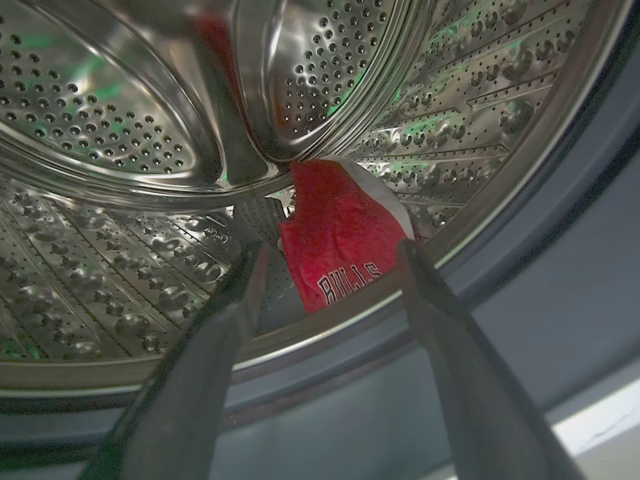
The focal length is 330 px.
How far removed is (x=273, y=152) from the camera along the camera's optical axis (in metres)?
0.46

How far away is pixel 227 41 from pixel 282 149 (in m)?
0.15

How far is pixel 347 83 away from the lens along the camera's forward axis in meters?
0.43

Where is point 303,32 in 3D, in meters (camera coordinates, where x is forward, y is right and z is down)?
(0.380, -0.020, -0.244)

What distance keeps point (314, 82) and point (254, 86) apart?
0.255 ft

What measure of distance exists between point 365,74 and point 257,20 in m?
0.15

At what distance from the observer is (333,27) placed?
0.39m

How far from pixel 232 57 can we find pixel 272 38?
5.0 cm

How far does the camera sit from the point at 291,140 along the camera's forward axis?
466mm

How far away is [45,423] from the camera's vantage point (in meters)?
0.15

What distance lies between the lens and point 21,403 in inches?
6.05

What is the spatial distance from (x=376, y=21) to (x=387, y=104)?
0.10 meters

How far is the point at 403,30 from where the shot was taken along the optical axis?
38.7 centimetres

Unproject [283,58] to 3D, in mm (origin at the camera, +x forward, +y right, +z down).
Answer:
(390, -44, -217)

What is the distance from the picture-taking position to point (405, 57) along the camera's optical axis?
1.297ft

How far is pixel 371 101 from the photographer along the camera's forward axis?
0.44 m

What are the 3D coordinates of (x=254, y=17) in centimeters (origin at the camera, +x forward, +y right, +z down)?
(34.5, -7.0, -23.7)

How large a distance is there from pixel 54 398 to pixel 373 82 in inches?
17.73
